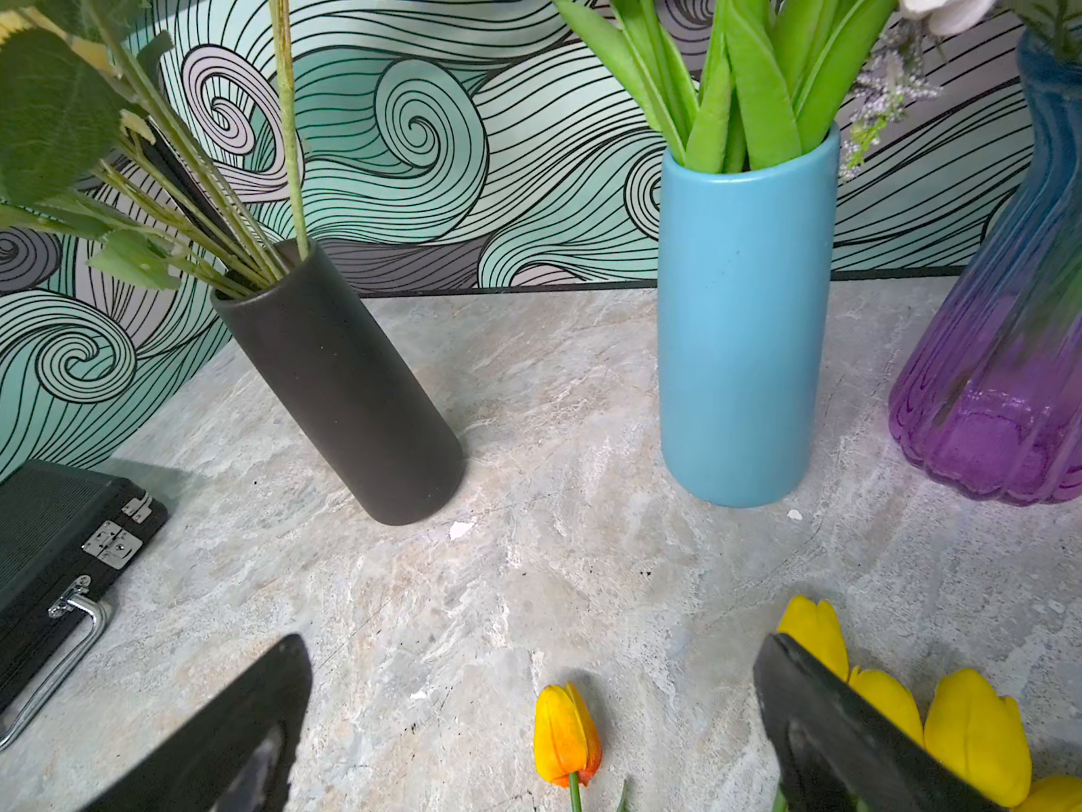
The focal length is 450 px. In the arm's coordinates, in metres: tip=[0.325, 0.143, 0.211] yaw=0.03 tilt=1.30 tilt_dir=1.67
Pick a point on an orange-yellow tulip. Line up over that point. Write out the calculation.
Orange-yellow tulip: pixel (563, 735)
Going straight down, the gripper lands: below the picture
Error right in the picture: about -0.028 m
Error up in the picture: about 0.030 m
Picture right, in the arm's axes = (cos(yaw), sin(yaw)) = (cos(0.03), sin(0.03)) = (1.000, 0.030)
Picture up, in the arm's axes = (-sin(yaw), cos(yaw)) = (-0.030, 1.000)
Move = error right * picture right + error up * picture up = -0.028 * (1.000, 0.030) + 0.030 * (-0.030, 1.000) = (-0.029, 0.029) m
Goal = tip + move = (0.325, 0.143) + (-0.029, 0.029) = (0.296, 0.172) m
Distance to move = sqrt((-0.029)^2 + 0.029^2) = 0.041 m
Lined up to begin with (within 0.02 m)? 0.041 >= 0.02, so no
